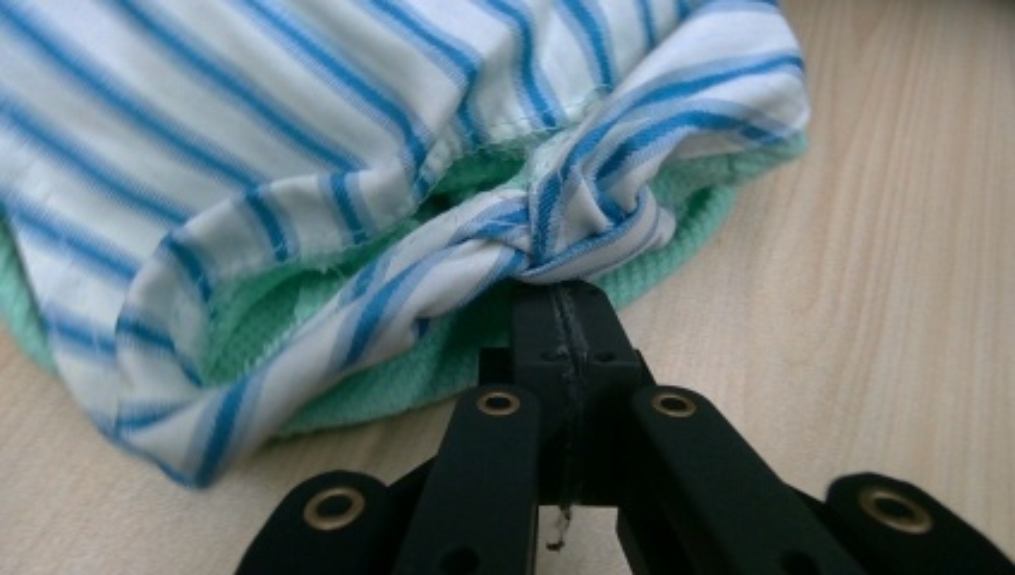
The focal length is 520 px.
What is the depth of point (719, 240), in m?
0.13
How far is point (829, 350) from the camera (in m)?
0.13
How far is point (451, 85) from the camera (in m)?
0.10
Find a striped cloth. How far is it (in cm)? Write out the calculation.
Pixel: (233, 132)
Opposite edges: (17, 243), (664, 243)
Apparent size = 664 - 17 = 647 px
True size ≈ 11.6 cm
Depth = focal length * true size / apparent size = 520 * 11.6 / 647 = 9.3 cm
